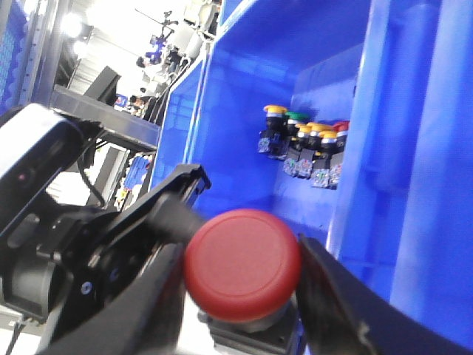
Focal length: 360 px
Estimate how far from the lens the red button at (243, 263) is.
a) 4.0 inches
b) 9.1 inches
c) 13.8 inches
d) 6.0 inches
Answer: a)
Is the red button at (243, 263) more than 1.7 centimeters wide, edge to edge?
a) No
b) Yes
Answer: b)
